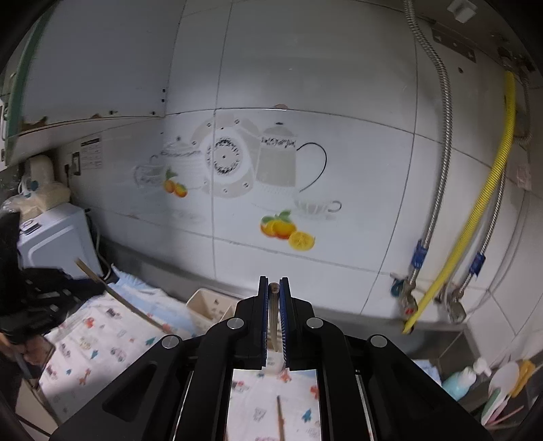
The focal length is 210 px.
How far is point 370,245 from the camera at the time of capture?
329mm

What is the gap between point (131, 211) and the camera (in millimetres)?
464

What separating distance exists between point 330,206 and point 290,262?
129 mm

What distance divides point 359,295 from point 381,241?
123 mm

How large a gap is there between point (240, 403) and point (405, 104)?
580 millimetres

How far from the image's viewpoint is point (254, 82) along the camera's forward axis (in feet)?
0.905

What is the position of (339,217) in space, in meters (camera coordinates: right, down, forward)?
(0.112, -0.021, 0.327)

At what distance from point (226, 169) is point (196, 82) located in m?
0.183

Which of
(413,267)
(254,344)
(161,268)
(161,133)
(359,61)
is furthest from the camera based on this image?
(161,268)

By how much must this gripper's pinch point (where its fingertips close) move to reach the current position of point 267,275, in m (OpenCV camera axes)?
(-0.008, 0.054, 0.285)

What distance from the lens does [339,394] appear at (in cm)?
4.4

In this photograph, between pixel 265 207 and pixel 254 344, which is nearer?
pixel 254 344

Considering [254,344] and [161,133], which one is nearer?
[254,344]

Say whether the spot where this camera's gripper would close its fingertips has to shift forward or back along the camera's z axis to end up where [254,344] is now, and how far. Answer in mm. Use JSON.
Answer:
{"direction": "back", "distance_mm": 59}

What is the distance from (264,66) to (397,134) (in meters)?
0.235

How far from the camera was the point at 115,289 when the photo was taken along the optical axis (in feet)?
1.638

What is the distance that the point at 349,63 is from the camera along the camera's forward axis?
0.225 metres

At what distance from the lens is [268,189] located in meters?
0.343

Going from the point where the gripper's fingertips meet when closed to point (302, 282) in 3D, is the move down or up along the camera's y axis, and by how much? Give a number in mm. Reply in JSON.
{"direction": "down", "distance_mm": 63}

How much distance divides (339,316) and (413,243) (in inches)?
8.14

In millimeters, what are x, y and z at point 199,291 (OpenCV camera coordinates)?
(-138, 117, 375)

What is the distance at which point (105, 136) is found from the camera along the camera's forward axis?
398 millimetres

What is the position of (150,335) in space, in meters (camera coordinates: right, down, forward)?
(-0.288, 0.250, 0.393)

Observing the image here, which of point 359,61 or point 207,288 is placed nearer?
point 359,61

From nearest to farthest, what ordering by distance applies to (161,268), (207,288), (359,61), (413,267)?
(359,61) < (413,267) < (207,288) < (161,268)

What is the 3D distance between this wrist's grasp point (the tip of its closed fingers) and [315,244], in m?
0.242

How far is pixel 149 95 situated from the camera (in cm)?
27.7
